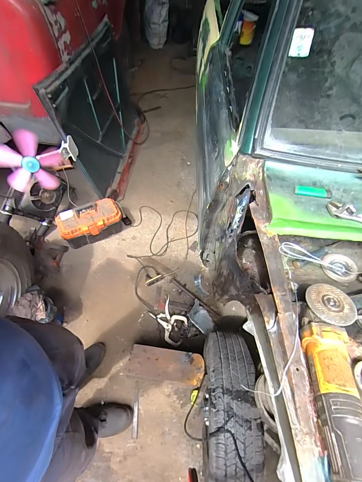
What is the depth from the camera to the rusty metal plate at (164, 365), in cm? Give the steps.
Edges: (128, 360), (204, 370)
Actual span across the view ≈ 33.1 cm
Apparent span = √((204 − 128)² + (370 − 360)²) = 77 px
Focal length ≈ 240 px
Depth = focal length × actual span ÷ apparent span = 240 × 33.1 ÷ 77 = 103.2 cm
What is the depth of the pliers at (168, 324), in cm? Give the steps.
Edges: (149, 312), (175, 346)
Actual span across the view ≈ 24.8 cm
Apparent span = √((175 − 149)² + (346 − 312)²) = 43 px
Depth = focal length × actual span ÷ apparent span = 240 × 24.8 ÷ 43 = 138.4 cm
